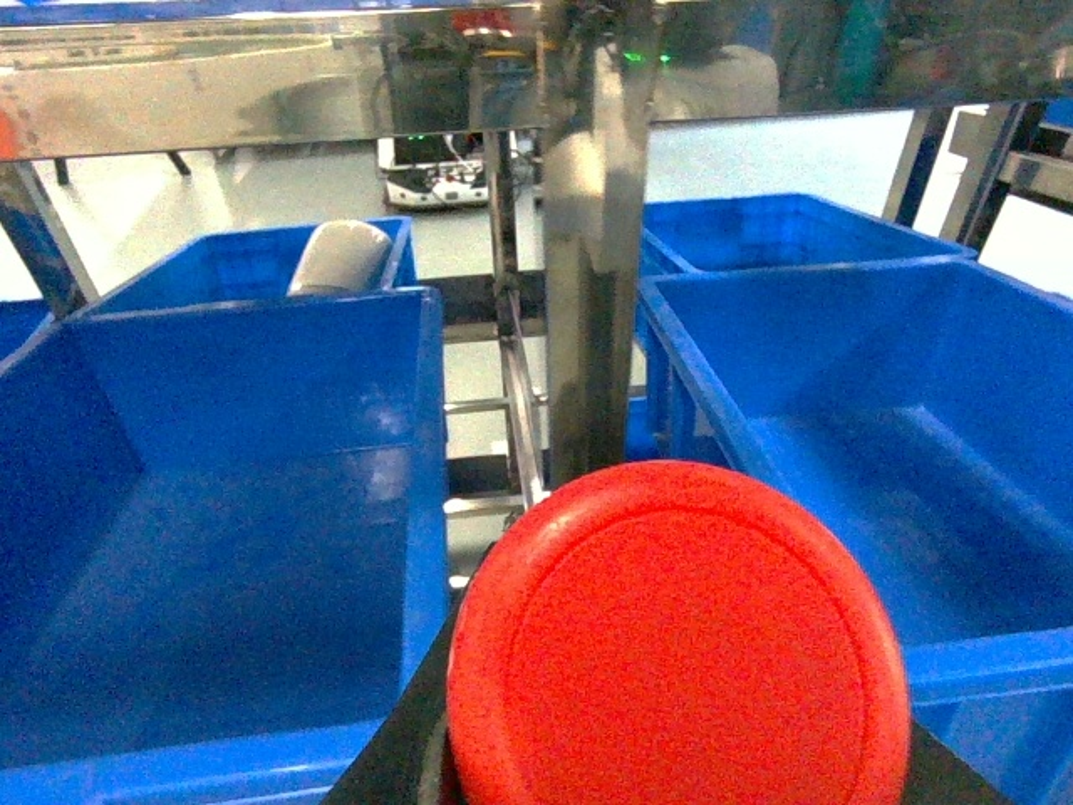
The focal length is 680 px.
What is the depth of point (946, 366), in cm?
72.7
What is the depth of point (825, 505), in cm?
62.0
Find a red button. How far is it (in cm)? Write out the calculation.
Position in the image: (679, 644)
Edges: (453, 633), (894, 633)
Apparent size = 894 - 453 = 441 px
Real size ≈ 4.1 cm
Depth = focal length · real size / apparent size = 680 · 4.1 / 441 = 6.3 cm
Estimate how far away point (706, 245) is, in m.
1.119
